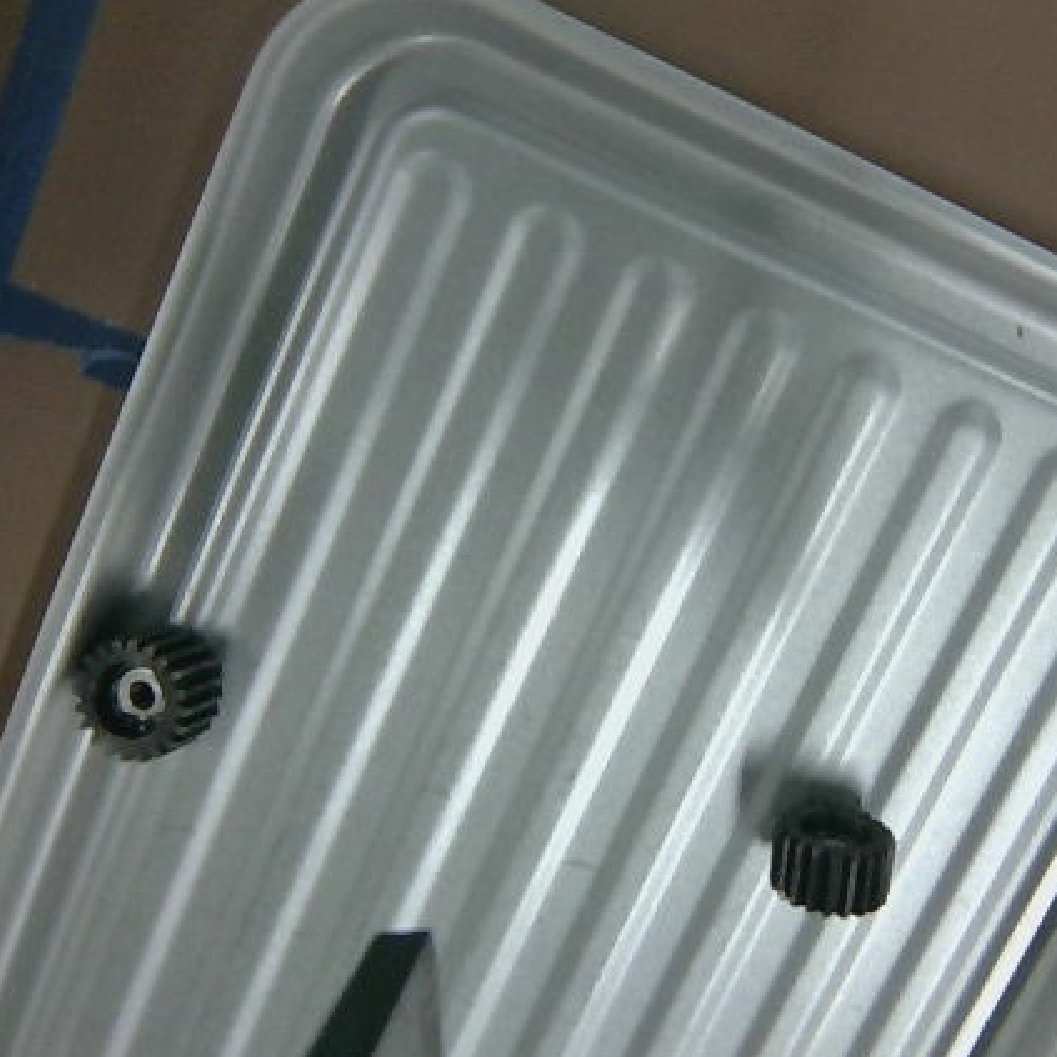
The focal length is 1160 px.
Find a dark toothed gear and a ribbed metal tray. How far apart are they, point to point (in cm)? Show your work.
Dark toothed gear: pixel (151, 683), depth: about 19.7 cm
Ribbed metal tray: pixel (618, 471), depth: about 20.3 cm
Offset in the image plane: about 8.7 cm
Depth offset = 20.3 - 19.7 = 0.6 cm
Total distance = sqrt(offset in the image plane^2 + depth offset^2) = sqrt(8.7^2 + 0.6^2) = 8.7 cm
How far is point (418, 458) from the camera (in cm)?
20.1
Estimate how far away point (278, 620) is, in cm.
20.5
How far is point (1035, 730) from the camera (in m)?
0.217
